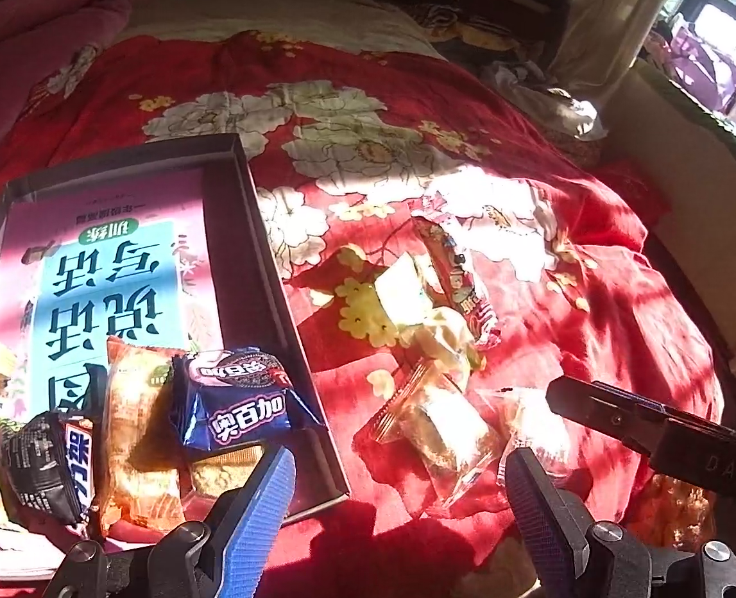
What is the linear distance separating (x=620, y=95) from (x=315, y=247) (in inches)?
69.90

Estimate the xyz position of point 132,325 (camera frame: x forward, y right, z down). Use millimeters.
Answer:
(217, -148, 12)

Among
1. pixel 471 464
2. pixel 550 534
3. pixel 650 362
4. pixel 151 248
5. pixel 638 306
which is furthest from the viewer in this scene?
pixel 638 306

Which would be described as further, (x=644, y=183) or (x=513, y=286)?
(x=644, y=183)

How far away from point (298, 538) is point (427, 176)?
32.3cm

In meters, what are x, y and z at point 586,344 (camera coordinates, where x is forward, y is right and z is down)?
(0.281, 0.174, 0.033)

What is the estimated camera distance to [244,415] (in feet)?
0.53

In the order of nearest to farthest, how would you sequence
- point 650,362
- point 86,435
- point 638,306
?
point 86,435, point 650,362, point 638,306

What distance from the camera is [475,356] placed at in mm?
264

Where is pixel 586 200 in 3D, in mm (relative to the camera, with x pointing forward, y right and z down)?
(391, 241, -119)

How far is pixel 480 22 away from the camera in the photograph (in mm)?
1371

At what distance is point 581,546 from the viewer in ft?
0.20

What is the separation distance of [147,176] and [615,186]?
1568mm

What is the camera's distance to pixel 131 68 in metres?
0.43

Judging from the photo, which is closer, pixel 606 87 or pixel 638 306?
pixel 638 306

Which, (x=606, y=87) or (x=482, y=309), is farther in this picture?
(x=606, y=87)

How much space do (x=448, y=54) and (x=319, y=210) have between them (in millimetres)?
1509

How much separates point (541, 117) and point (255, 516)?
1505 mm

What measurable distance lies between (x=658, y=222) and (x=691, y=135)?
1.408 feet

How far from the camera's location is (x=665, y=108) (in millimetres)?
1184

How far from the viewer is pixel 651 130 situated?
126.3 cm

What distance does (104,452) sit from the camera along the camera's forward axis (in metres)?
0.15

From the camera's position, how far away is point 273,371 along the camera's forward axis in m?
0.19
